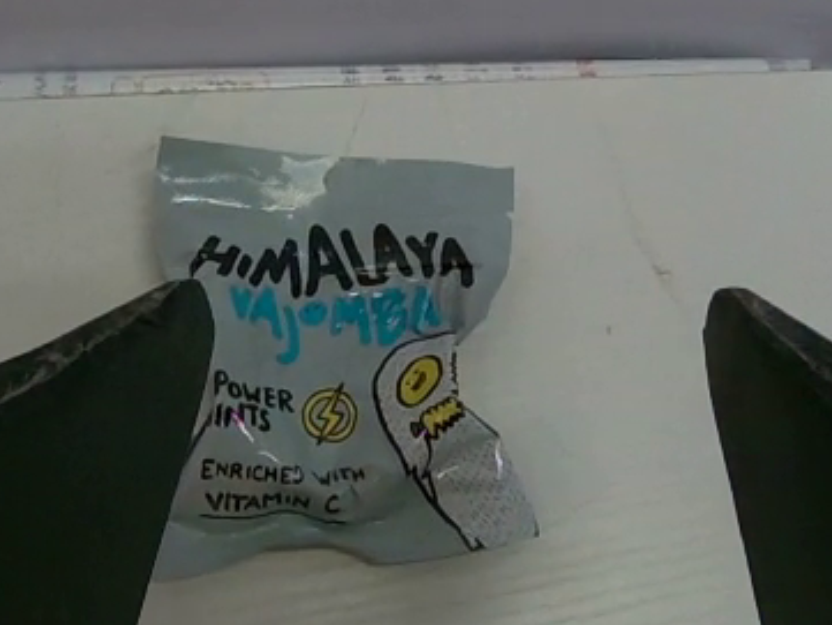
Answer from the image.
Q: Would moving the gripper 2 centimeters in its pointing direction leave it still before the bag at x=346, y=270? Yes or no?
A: yes
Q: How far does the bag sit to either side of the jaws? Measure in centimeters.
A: left 2.8 centimeters
